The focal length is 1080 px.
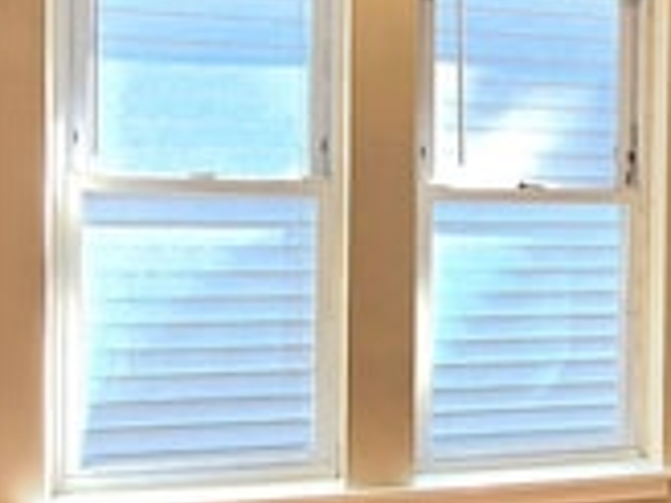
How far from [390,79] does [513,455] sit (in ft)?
3.45

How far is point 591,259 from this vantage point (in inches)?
114

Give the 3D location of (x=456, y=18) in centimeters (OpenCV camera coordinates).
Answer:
(32, -59, 274)

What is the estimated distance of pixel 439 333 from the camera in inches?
112

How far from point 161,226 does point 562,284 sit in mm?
1039

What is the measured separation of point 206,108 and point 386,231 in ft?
1.72

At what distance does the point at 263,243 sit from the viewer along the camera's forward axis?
2.78m

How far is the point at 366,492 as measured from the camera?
8.98ft

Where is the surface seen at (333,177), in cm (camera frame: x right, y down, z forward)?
(2, -19, 277)

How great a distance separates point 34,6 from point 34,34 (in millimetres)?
64

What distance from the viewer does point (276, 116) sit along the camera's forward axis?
9.06ft

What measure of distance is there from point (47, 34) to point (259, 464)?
3.72ft

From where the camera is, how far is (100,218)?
2.74 meters

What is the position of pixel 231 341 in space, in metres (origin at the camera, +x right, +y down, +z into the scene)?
(-0.23, 0.22, 2.79)

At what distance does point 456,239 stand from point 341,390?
1.60 ft

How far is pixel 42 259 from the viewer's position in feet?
8.74

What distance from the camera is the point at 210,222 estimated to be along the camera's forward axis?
9.07 feet

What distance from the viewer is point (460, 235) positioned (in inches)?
112
